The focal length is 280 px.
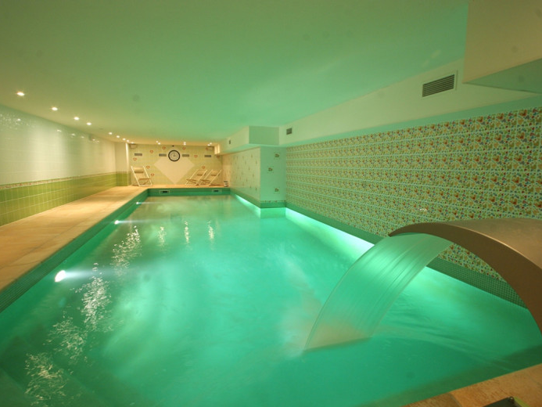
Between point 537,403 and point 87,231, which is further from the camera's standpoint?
point 87,231

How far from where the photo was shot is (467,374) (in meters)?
2.01

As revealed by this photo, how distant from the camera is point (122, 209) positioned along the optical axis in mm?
7558

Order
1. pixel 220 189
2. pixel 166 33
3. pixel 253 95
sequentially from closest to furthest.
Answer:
pixel 166 33 → pixel 253 95 → pixel 220 189

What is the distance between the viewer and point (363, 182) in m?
5.10

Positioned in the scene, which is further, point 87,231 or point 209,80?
point 87,231

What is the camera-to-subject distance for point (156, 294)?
3167 mm

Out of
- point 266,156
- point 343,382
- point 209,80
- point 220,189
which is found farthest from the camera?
point 220,189

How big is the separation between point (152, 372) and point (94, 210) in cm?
566

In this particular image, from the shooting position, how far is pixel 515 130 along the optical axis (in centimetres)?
283

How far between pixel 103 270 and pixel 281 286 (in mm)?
2440

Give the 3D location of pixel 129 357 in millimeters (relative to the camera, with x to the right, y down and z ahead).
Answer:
(-1075, 1166, 2137)

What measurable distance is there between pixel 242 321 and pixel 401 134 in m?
3.44

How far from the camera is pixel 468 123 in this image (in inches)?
128

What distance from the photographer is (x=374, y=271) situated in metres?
2.27

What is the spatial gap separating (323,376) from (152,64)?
3.44m

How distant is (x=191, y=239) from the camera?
534cm

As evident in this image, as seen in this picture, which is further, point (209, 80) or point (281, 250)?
point (281, 250)

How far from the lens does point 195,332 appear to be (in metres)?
2.50

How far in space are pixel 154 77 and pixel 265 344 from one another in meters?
3.37

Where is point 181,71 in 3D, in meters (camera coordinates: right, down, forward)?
(-1.08, -1.58, 3.38)

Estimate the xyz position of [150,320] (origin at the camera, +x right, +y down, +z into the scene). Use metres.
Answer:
(-1.13, 1.10, 2.65)

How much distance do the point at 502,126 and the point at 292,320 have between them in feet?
9.48
